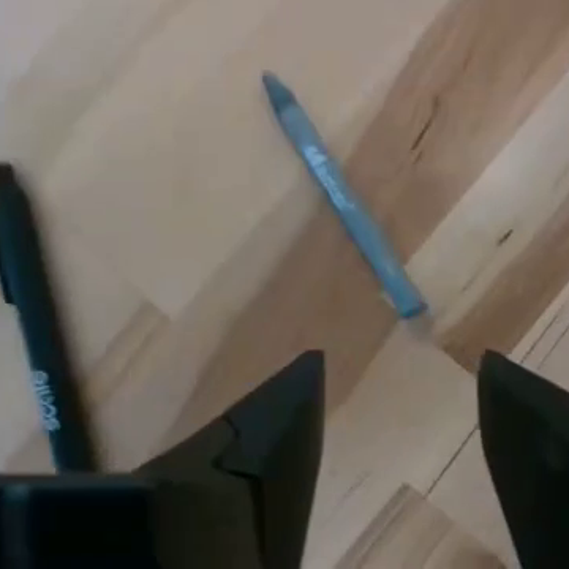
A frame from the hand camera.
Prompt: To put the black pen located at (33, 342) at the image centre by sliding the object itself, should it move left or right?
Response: right

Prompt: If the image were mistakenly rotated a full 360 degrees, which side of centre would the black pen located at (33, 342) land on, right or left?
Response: left

